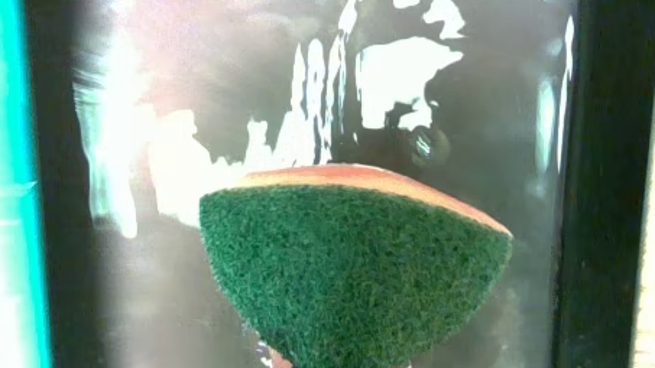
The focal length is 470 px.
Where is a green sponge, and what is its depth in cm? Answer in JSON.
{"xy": [359, 269], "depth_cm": 7.5}
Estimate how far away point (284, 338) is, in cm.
7.8
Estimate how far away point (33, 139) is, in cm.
18.3
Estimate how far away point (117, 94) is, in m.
0.180
